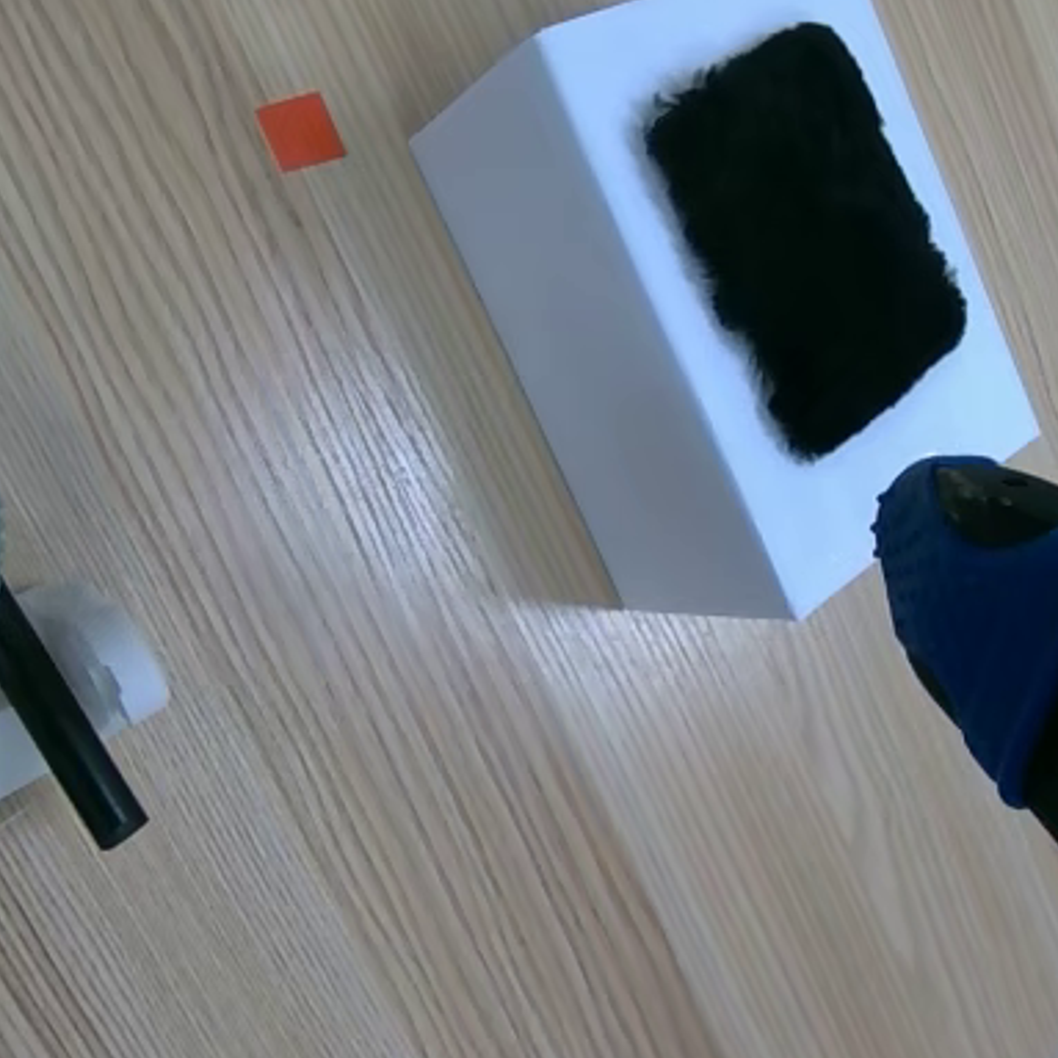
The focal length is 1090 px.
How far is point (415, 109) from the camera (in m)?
0.312
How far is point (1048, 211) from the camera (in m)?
0.445
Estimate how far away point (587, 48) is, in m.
0.249
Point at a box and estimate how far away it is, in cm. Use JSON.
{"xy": [705, 517], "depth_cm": 27.6}
